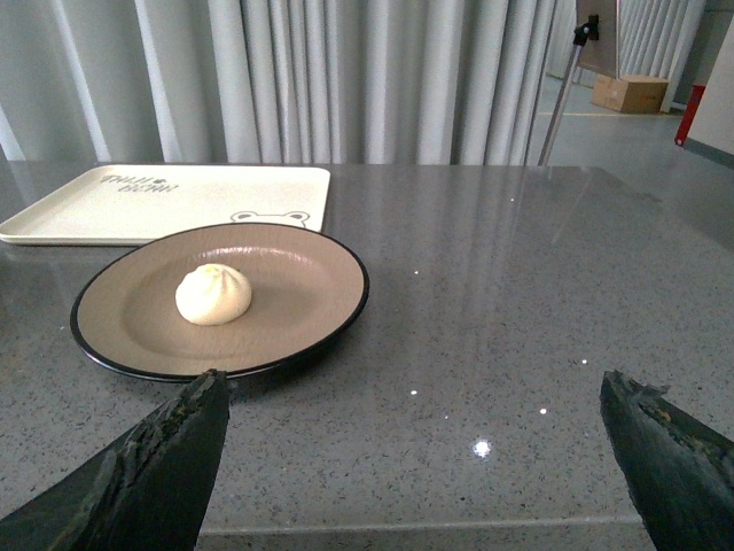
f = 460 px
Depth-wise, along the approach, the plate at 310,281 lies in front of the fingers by 27.9cm.
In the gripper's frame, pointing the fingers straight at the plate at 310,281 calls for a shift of 6.0cm left and 13.6cm down.
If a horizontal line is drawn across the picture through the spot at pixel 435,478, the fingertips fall above it.
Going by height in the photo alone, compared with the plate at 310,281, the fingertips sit lower.
